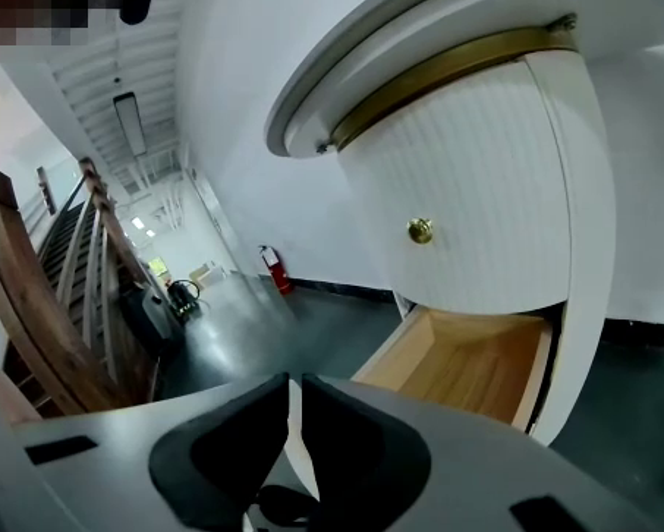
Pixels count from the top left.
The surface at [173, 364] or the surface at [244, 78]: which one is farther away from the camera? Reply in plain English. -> The surface at [173, 364].
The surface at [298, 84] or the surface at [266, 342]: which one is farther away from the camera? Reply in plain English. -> The surface at [266, 342].
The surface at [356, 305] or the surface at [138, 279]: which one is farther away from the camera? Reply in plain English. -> The surface at [138, 279].
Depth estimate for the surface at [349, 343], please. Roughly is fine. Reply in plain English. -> The camera is 1.1 metres from the surface at [349, 343].
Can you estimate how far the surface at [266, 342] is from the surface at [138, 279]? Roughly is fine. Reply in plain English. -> I get 1.9 metres.
